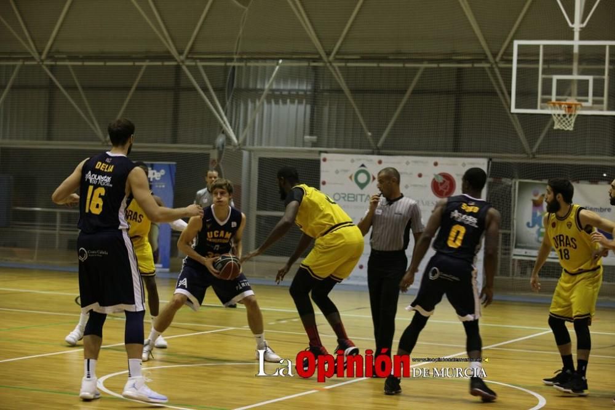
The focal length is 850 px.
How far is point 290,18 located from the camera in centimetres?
2006

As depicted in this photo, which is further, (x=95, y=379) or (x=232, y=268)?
(x=232, y=268)

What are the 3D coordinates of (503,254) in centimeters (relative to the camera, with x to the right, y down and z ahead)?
(444, 112, 1938)

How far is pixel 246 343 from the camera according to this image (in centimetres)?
996

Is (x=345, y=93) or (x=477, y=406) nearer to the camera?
(x=477, y=406)

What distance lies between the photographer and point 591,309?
25.4 ft

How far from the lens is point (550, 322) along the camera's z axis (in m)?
7.92

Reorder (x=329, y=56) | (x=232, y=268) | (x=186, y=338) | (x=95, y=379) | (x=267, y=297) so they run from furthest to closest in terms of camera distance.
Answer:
(x=329, y=56) → (x=267, y=297) → (x=186, y=338) → (x=232, y=268) → (x=95, y=379)

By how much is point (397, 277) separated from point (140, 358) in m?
2.71

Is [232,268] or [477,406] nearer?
[477,406]

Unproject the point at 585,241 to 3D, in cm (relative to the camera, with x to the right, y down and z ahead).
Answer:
(253, 33, 777)

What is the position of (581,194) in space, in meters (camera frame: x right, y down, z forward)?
(5.64, -0.22, 17.58)

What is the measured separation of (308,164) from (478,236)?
45.5 ft

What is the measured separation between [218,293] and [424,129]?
40.1ft

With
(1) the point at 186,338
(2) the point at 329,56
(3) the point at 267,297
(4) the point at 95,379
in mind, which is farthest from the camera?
(2) the point at 329,56

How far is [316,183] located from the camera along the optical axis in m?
20.5

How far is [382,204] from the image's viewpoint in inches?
327

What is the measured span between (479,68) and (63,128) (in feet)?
36.3

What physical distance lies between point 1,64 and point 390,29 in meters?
10.7

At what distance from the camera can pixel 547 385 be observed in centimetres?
784

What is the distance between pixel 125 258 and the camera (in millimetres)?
6328

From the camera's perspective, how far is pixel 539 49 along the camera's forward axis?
1733cm

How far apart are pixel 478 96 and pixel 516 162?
1732mm
